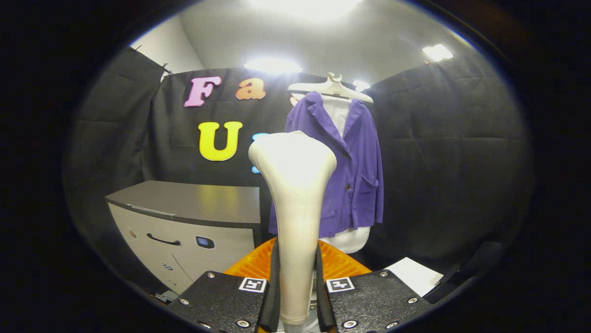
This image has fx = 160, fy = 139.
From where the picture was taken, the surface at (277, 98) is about 111.3cm away.
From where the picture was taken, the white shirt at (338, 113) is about 55.3cm away.
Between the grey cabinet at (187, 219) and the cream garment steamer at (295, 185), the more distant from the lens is the grey cabinet.
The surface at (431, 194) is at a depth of 58.1cm.
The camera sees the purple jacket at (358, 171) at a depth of 53.0cm.
